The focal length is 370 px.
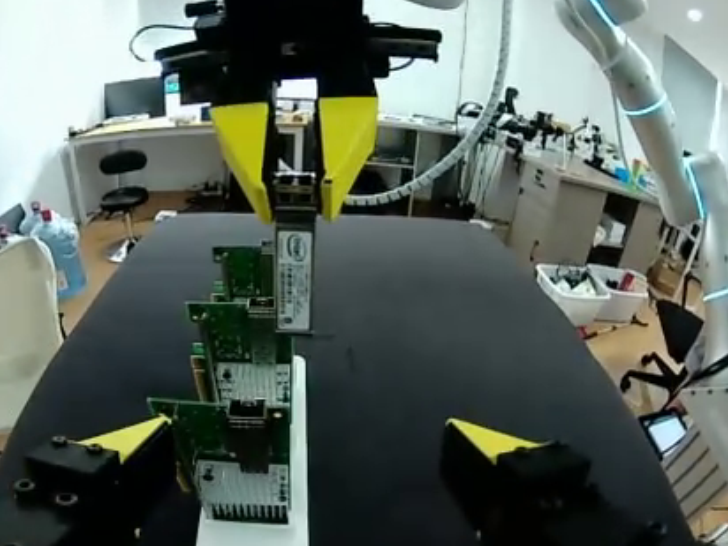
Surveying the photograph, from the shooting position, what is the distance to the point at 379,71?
0.192m

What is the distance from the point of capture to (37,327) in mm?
753

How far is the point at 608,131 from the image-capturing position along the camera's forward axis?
2.676 meters

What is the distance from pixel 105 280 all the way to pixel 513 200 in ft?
8.450

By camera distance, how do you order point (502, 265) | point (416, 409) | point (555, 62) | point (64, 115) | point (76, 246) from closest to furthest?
point (416, 409), point (502, 265), point (76, 246), point (64, 115), point (555, 62)

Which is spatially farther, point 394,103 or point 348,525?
point 394,103

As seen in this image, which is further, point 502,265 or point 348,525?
point 502,265

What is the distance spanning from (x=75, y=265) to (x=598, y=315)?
2.935m

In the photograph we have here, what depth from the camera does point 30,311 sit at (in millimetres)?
742

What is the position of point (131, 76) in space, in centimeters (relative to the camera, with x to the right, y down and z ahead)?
(-189.5, -172.8, 239.1)

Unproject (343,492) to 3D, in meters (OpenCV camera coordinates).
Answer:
(-0.011, 0.172, 0.257)

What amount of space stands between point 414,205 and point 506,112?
45.23 inches

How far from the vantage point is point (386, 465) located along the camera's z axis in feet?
0.930

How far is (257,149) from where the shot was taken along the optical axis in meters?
0.148

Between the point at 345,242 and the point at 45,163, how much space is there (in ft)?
8.224

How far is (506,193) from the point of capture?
2.366 meters

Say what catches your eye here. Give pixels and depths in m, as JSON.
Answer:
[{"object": "optical module", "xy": [294, 271], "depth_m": 0.139}]

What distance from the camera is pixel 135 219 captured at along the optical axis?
2.407m
